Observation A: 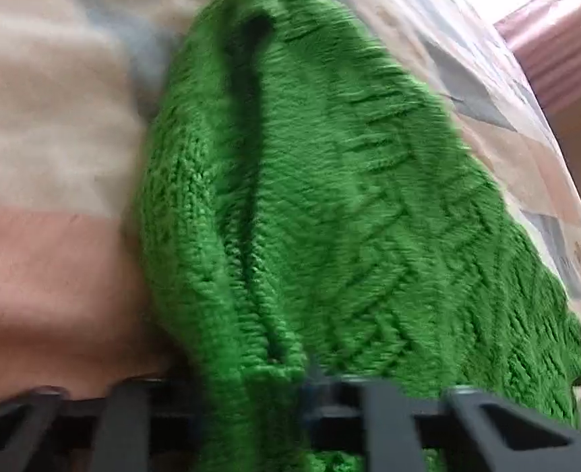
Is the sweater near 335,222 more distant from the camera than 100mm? Yes
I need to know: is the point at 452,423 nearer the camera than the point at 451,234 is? Yes
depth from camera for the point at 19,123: 128mm
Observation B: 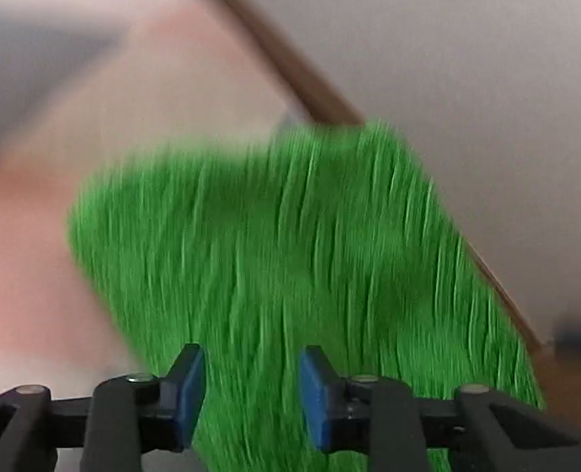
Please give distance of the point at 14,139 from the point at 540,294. 1197mm
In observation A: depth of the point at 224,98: 180mm
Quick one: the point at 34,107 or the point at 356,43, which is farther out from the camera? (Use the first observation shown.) The point at 356,43
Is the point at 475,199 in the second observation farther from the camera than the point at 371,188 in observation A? Yes
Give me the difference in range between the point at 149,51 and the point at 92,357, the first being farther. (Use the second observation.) 126mm
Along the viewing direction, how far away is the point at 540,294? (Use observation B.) 1142mm
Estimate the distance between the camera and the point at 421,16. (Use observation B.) 1077mm
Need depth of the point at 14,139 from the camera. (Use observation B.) 283mm
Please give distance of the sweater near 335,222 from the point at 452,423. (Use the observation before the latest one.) 109mm
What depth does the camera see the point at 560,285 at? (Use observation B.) 1095mm
